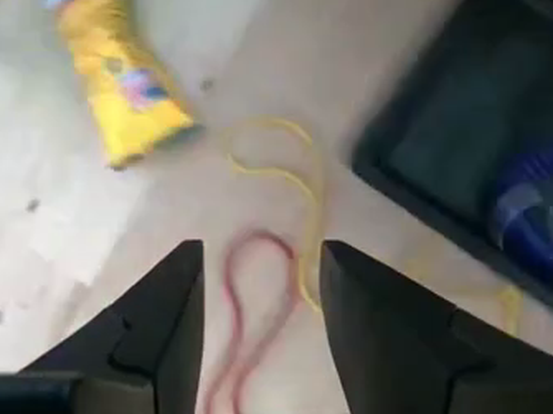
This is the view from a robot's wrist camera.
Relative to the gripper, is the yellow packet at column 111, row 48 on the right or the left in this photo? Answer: left
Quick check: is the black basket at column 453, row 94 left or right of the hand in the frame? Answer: right
